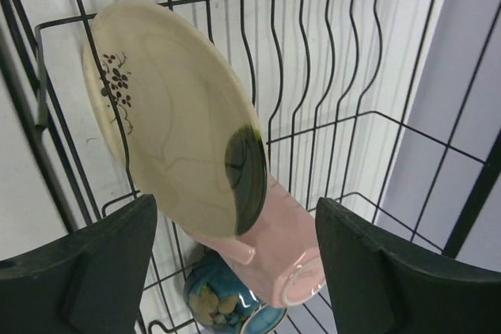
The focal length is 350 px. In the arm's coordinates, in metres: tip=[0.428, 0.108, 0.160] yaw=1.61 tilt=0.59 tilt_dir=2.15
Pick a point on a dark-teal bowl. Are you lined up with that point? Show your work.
Dark-teal bowl: pixel (225, 301)
Going straight down, the gripper lands at: (139, 93)
Gap right in the image ≈ 0.032 m
Gap up in the image ≈ -0.192 m
Image right, in the arm's axes = (cos(yaw), sin(yaw)) = (cos(1.61), sin(1.61)) = (-0.039, 0.999)
Image up, in the arm's axes = (-sin(yaw), cos(yaw)) = (-0.999, -0.039)
Move = gap right * image right + gap up * image up = 0.032 * (-0.039, 0.999) + (-0.192) * (-0.999, -0.039) = (0.191, 0.039) m
New position = tip + move = (0.428, 0.108) + (0.191, 0.039) = (0.619, 0.147) m
Length of the move = sqrt(0.191^2 + 0.039^2) = 0.195 m
Lined up (within 0.02 m)? 0.195 >= 0.02, so no
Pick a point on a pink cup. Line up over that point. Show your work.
Pink cup: pixel (281, 250)
Going straight down, the gripper lands at: (139, 93)
Gap right in the image ≈ 0.054 m
Gap up in the image ≈ -0.086 m
Image right, in the arm's axes = (cos(yaw), sin(yaw)) = (cos(1.61), sin(1.61)) = (-0.039, 0.999)
Image up, in the arm's axes = (-sin(yaw), cos(yaw)) = (-0.999, -0.039)
Move = gap right * image right + gap up * image up = 0.054 * (-0.039, 0.999) + (-0.086) * (-0.999, -0.039) = (0.084, 0.057) m
New position = tip + move = (0.428, 0.108) + (0.084, 0.057) = (0.512, 0.165) m
Length of the move = sqrt(0.084^2 + 0.057^2) = 0.102 m
Already lined up (within 0.02 m)? 0.102 >= 0.02, so no
